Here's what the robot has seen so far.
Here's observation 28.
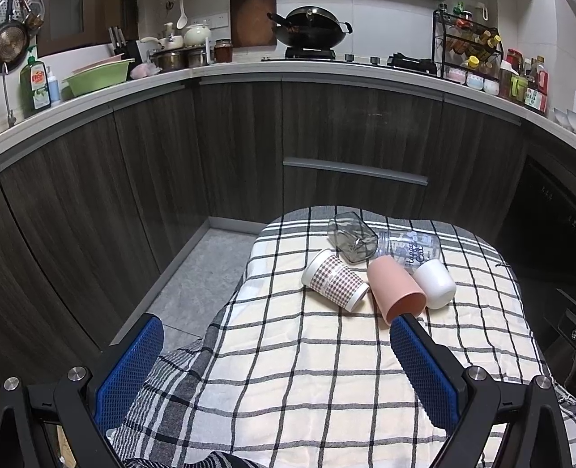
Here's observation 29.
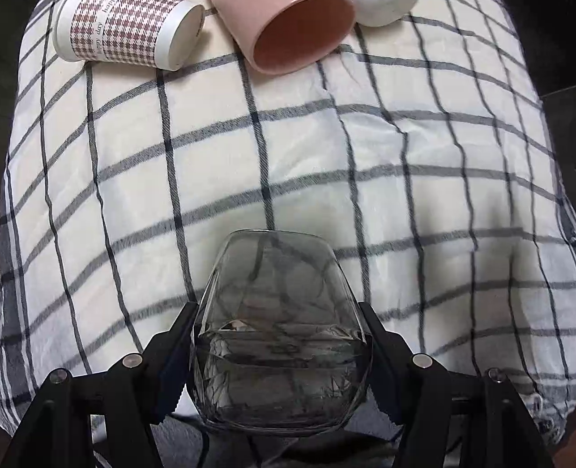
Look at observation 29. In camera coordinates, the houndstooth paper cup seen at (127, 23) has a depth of 10cm.
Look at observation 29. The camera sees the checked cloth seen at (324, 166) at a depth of 17cm.
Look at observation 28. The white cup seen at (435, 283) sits 39cm from the camera.
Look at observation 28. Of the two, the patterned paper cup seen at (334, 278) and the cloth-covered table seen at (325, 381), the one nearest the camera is the cloth-covered table.
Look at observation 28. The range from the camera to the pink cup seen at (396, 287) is 38cm.
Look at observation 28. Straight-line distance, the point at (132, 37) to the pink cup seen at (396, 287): 183cm.
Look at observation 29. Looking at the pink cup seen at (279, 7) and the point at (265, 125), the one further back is the point at (265, 125).
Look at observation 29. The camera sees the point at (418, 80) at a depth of 18cm.
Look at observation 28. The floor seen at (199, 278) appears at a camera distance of 113cm.
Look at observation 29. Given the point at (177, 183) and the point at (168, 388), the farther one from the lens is the point at (177, 183).
